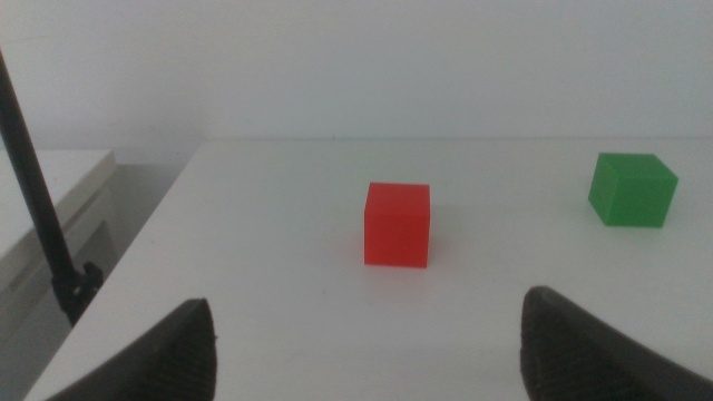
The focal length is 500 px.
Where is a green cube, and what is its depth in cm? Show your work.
Location: (633, 191)
Edges: (631, 226), (634, 153)
Size in the image = sqrt((634 - 631)**2 + (226 - 153)**2) = 73 px
Physical size ~ 7.1 cm
Distance from the camera = focal length * physical size / size in the image = 500 * 7.1 / 73 = 48.6 cm
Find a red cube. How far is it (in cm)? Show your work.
Location: (397, 224)
Edges: (395, 267), (398, 184)
Size in the image = sqrt((398 - 395)**2 + (267 - 184)**2) = 83 px
Physical size ~ 7.0 cm
Distance from the camera = focal length * physical size / size in the image = 500 * 7.0 / 83 = 42.2 cm
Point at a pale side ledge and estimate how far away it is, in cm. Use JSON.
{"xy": [56, 177], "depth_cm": 57.7}
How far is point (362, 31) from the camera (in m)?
0.584
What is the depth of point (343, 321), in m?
0.364
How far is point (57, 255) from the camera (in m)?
0.482
